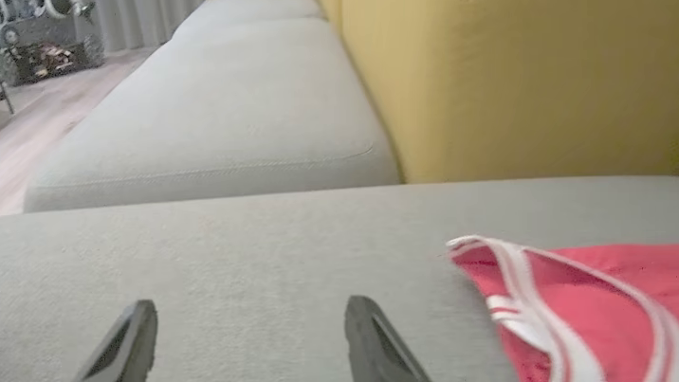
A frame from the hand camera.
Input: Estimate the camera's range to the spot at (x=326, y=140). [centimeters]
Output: Looks like 68.8 cm.
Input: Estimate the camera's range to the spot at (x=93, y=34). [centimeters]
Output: Looks like 320.0 cm.
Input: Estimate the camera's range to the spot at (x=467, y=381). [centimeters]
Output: Looks like 25.2 cm.
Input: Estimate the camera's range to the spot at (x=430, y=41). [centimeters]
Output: Looks like 60.3 cm.
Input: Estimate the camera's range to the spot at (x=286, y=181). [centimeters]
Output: Looks like 64.6 cm.
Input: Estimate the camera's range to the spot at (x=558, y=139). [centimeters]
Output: Looks like 60.3 cm.
